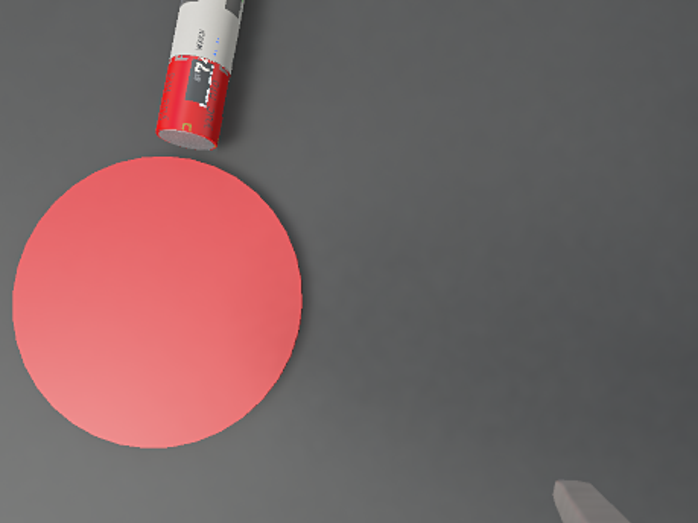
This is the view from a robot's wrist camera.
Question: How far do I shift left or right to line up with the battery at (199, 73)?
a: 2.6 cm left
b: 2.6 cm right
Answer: a

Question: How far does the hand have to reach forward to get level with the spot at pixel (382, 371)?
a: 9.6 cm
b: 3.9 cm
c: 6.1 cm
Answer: a

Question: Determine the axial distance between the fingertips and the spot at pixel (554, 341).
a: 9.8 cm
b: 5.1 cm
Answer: a

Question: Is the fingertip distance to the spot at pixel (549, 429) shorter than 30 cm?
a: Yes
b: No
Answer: a

